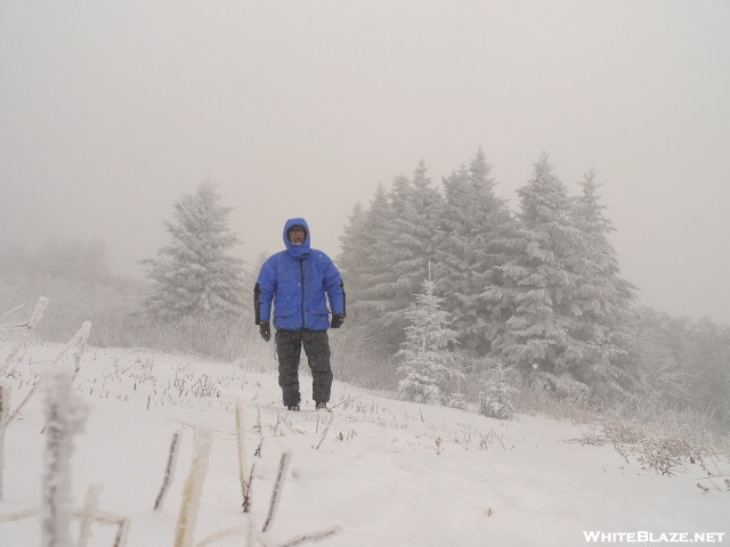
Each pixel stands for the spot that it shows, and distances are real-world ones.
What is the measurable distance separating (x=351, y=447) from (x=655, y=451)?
3519 millimetres

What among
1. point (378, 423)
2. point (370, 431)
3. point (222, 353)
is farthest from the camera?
point (222, 353)

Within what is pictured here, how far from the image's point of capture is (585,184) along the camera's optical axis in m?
21.9

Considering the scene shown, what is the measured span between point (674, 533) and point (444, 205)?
22868 mm

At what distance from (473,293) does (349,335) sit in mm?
7203

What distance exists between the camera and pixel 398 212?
26484 millimetres

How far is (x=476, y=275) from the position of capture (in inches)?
837

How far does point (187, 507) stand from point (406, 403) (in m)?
9.42

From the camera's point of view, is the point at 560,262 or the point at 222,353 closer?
the point at 222,353

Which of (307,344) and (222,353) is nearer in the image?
(307,344)

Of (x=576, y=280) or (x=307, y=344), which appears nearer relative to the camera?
(x=307, y=344)

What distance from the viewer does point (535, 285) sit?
64.0 feet

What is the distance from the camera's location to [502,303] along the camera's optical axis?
65.6 feet

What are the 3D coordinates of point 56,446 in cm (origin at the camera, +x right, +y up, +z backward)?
(-21, -12, -31)

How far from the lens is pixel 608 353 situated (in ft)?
60.0

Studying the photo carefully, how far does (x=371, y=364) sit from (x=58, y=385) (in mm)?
17833

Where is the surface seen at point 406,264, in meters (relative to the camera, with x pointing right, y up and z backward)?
(2.09, 0.43, -22.75)

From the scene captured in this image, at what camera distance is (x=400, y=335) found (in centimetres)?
2309

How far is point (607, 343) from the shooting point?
19.2 meters

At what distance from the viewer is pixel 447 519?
176 cm

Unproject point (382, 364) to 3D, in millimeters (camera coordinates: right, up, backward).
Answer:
(736, -3777, -18906)

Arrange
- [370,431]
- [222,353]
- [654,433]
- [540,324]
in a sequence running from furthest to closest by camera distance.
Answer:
[540,324], [222,353], [654,433], [370,431]

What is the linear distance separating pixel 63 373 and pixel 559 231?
21.6 m
